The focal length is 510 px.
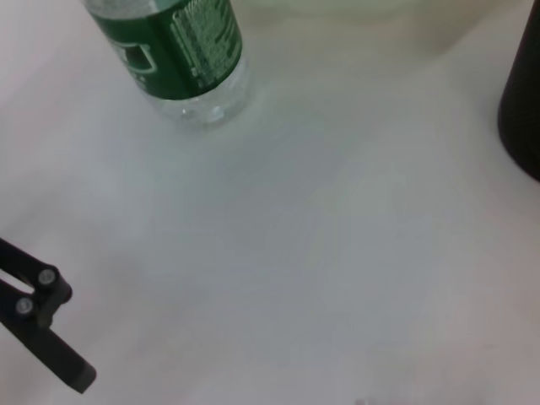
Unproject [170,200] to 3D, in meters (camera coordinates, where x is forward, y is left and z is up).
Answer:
(0.263, 0.054, 0.002)

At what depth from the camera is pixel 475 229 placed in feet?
0.75

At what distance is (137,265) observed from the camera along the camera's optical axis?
250 mm

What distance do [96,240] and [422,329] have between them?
0.16 m

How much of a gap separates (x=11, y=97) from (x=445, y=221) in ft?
0.86

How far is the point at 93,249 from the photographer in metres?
0.26

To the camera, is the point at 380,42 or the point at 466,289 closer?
the point at 466,289

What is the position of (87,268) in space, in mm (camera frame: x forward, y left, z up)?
(254, 93, -32)

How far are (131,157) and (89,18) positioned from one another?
0.12m

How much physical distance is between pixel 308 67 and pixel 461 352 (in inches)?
6.52

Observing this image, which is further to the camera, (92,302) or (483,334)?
(92,302)

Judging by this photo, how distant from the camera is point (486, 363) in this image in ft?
0.67

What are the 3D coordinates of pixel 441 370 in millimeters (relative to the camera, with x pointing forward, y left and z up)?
(205, -66, -67)

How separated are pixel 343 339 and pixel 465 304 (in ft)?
0.17

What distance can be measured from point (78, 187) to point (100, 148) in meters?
0.03

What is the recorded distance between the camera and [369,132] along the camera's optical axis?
0.26 metres

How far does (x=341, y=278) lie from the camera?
229mm

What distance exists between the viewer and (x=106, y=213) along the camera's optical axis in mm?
266

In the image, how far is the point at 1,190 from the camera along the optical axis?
0.28 m

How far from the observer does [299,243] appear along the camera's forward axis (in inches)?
9.44
